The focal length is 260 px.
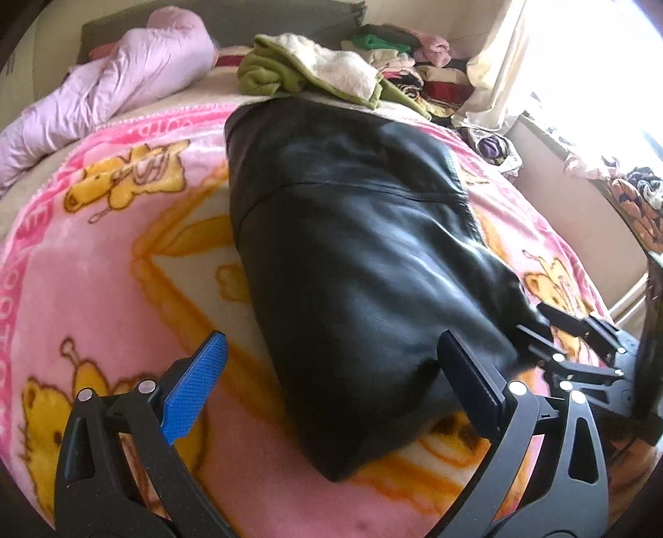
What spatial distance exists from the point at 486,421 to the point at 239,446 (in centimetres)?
13.3

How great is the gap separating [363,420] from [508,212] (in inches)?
18.29

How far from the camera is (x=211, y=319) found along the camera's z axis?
0.559ft

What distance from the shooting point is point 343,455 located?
0.272 ft

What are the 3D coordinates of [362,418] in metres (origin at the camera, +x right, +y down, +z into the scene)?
(0.012, 0.060, 0.085)

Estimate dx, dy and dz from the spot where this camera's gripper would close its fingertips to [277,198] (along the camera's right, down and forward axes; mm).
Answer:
(-32, -74, 15)

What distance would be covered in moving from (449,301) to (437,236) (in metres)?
0.049

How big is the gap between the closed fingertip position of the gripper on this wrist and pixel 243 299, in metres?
0.088

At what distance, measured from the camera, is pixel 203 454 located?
0.350 feet

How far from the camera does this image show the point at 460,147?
615 mm

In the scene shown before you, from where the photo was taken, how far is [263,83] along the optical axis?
0.621m

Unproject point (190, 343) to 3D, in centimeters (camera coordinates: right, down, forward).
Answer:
(-9.9, 5.6, 15.4)

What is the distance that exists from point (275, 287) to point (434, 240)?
0.102m

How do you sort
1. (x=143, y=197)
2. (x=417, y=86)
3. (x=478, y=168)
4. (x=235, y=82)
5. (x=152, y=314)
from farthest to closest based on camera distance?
(x=417, y=86) → (x=235, y=82) → (x=478, y=168) → (x=143, y=197) → (x=152, y=314)

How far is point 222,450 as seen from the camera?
4.44 inches

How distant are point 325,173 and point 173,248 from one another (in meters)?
0.154

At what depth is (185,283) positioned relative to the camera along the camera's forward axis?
0.604 ft

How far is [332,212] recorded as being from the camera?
0.137m

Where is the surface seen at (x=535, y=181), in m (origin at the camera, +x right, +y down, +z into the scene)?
(1.364, -0.548, 1.234)

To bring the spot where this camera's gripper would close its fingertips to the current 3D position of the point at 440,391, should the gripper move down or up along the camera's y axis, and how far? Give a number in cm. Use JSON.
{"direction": "down", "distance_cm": 2.3}

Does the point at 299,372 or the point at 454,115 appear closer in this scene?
the point at 299,372

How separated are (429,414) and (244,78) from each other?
0.880 meters

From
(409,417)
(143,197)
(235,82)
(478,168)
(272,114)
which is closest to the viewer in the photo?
(409,417)

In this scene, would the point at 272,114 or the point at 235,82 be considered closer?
the point at 272,114

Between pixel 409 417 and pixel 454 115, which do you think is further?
pixel 454 115

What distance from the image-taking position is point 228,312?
17.7 centimetres

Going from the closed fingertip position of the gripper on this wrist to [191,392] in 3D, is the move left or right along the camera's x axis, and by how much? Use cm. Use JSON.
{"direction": "left", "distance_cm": 5.0}
